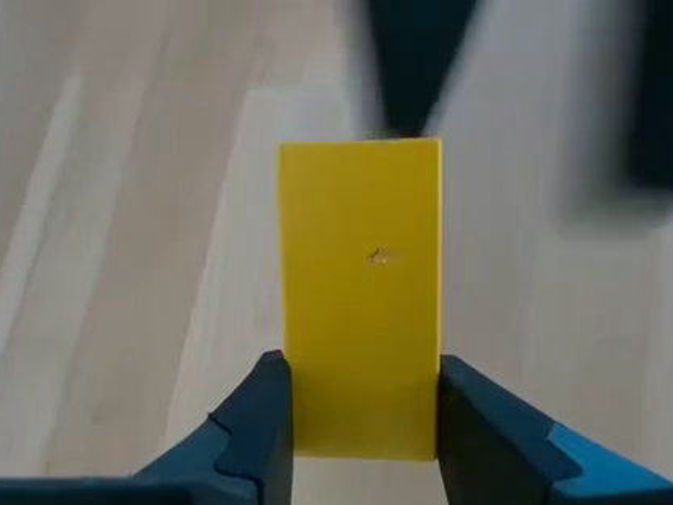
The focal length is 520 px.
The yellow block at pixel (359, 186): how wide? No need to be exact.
3 cm.

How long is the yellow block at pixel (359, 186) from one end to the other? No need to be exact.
6 cm.

